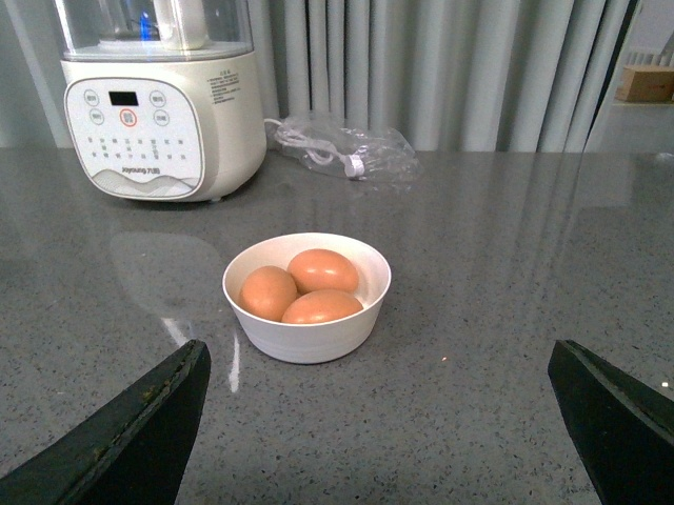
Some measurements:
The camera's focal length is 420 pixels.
**Question:** Side offset from my fingertips to the white bowl at <306, 337>?
(A) right by 2.7 centimetres (B) left by 2.7 centimetres
**Answer:** (B)

**Question:** What forward advance puts the fingertips level with the white bowl at <306, 337>?
(A) 8.5 centimetres (B) 12.4 centimetres (C) 5.9 centimetres
**Answer:** (B)

